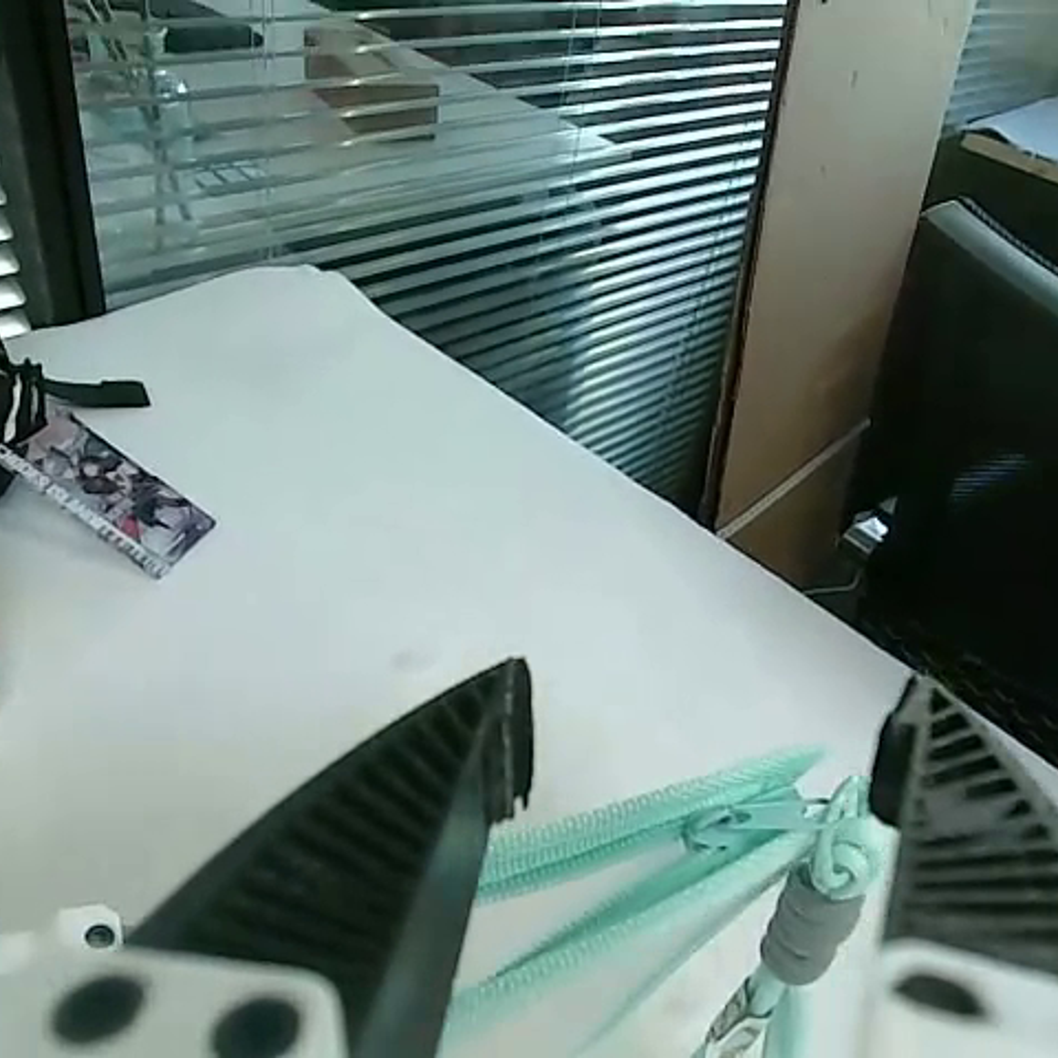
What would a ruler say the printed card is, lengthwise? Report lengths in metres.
~0.096 m

